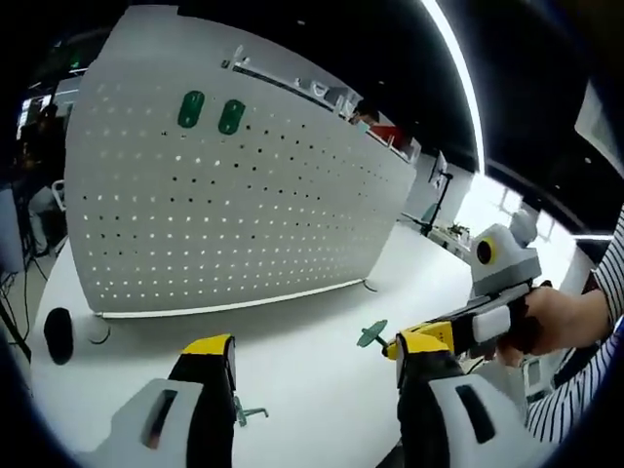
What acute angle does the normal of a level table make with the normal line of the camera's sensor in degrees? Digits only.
69
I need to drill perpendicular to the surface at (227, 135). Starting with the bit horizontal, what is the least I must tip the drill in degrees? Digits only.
1
